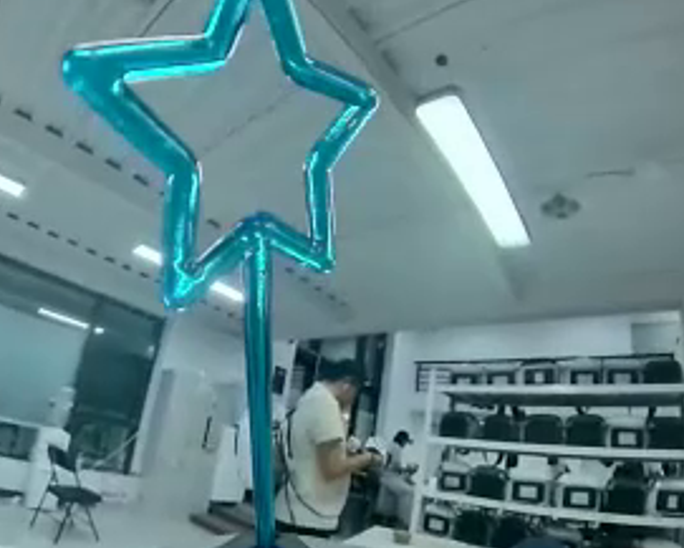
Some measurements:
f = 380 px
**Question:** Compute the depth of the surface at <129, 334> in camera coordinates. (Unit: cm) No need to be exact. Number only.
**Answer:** 430

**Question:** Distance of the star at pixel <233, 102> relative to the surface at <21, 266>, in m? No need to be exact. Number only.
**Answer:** 3.40

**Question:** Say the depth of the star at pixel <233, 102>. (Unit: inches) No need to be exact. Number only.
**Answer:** 79

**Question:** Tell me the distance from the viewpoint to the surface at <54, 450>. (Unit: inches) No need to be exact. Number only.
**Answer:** 94

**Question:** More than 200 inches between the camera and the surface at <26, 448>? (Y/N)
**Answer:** N.

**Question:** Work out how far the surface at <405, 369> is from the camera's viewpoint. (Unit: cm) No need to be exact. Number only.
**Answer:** 604

